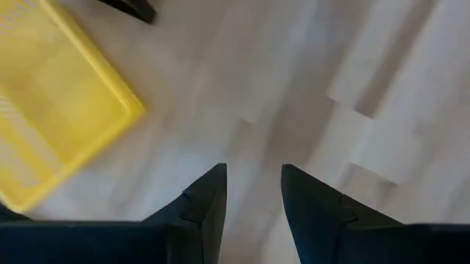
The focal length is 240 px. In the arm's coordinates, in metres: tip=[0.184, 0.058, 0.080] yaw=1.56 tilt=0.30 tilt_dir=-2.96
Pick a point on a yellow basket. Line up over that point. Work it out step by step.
Yellow basket: pixel (70, 105)
Spot straight below the gripper: (255, 150)
Error right in the image ≈ -0.166 m
Error up in the image ≈ 0.039 m
Image right, in the arm's axes = (cos(yaw), sin(yaw)) = (cos(1.56), sin(1.56)) = (0.011, 1.000)
Image up, in the arm's axes = (-sin(yaw), cos(yaw)) = (-1.000, 0.011)
Move = error right * image right + error up * image up = -0.166 * (0.011, 1.000) + 0.039 * (-1.000, 0.011) = (-0.041, -0.166) m
Target = tip + move = (0.184, 0.058) + (-0.041, -0.166) = (0.143, -0.108) m
Distance to move = sqrt((-0.041)^2 + (-0.166)^2) = 0.171 m
Lined up to begin with (within 0.02 m)? 0.171 >= 0.02, so no
